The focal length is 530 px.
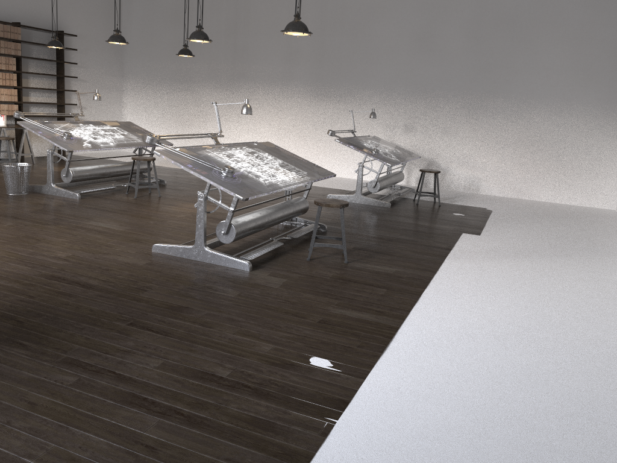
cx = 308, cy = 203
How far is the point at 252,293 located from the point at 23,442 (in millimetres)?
1927

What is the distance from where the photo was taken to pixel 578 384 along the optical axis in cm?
282

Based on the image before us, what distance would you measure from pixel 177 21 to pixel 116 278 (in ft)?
29.7

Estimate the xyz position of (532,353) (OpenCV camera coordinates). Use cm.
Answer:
(133, 89, 316)

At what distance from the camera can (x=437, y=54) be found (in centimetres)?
961

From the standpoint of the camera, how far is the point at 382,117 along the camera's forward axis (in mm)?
10170

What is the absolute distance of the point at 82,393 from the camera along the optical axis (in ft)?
7.93

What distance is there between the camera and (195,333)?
10.2 feet

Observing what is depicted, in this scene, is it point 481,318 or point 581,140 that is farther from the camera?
point 581,140

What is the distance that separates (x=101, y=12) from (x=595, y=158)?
10.3 meters

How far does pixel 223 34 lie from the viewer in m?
11.2

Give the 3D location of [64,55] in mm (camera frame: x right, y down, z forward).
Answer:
(-4870, -2945, 10635)

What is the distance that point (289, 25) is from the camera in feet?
16.4

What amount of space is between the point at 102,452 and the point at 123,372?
62cm

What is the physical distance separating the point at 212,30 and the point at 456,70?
17.0 feet

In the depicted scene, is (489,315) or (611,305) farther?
(611,305)

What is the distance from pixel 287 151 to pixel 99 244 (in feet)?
7.56

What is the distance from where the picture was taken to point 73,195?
6.73 metres

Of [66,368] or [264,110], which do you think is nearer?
[66,368]

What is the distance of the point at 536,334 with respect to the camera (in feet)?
11.3

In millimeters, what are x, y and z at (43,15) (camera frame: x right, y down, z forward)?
(-5121, -3618, 10296)

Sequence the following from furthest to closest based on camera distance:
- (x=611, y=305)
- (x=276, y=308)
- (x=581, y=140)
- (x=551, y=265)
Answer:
(x=581, y=140)
(x=551, y=265)
(x=611, y=305)
(x=276, y=308)

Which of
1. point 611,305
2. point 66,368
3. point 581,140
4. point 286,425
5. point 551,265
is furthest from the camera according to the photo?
point 581,140
